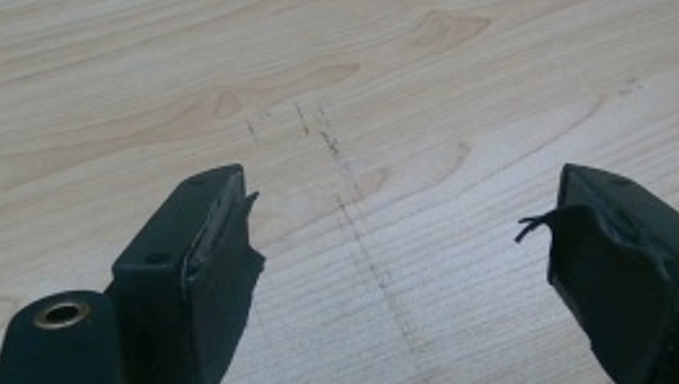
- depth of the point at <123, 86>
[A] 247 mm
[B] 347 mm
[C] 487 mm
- [A] 247 mm
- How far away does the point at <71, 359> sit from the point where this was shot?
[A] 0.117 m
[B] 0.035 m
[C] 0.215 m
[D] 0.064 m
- [D] 0.064 m
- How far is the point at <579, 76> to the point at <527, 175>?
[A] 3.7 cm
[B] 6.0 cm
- [B] 6.0 cm
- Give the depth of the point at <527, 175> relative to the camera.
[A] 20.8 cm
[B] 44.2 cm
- [A] 20.8 cm
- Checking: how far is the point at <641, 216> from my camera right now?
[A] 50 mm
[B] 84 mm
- [B] 84 mm
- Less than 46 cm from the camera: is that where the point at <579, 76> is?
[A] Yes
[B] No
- [A] Yes
